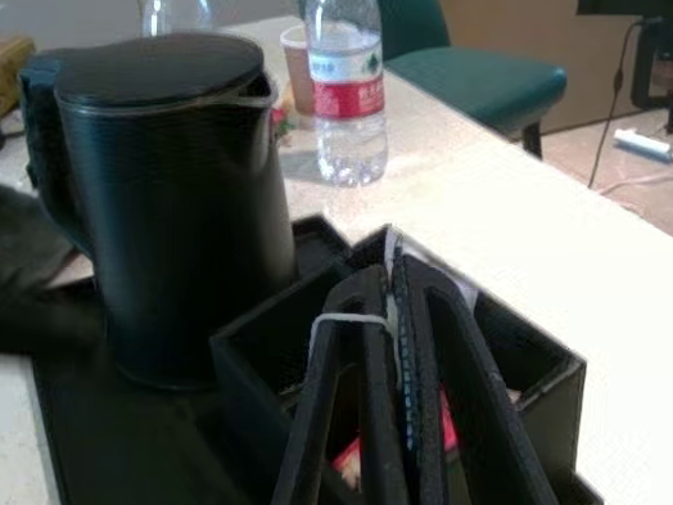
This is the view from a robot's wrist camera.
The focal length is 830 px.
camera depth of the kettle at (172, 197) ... 18 inches
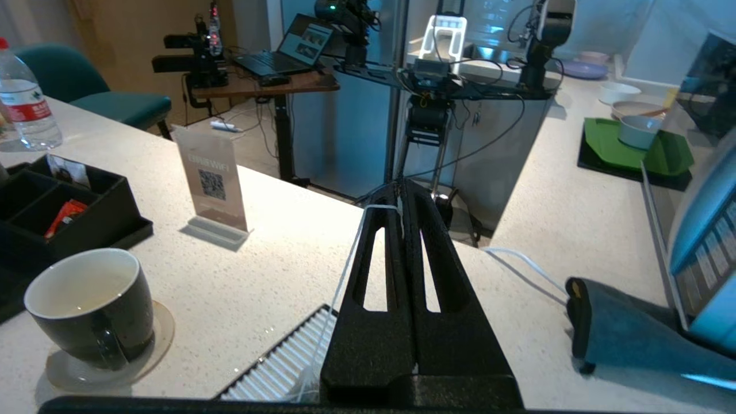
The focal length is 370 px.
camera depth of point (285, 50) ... 64 inches
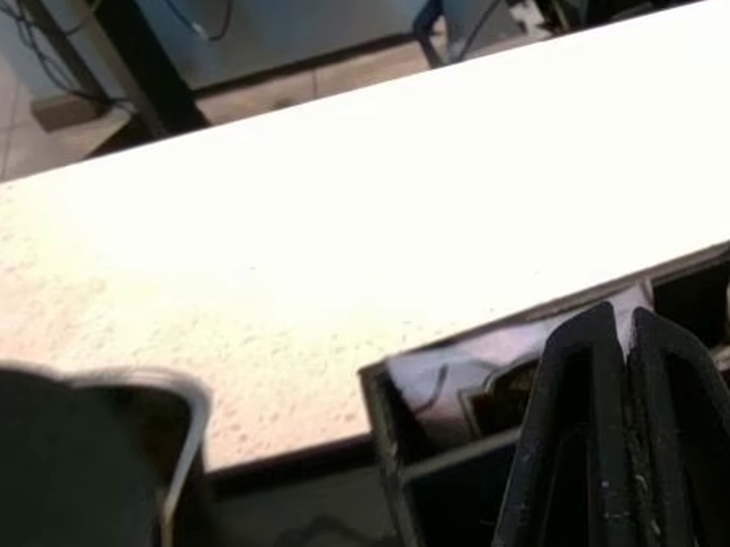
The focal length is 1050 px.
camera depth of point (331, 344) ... 19 inches
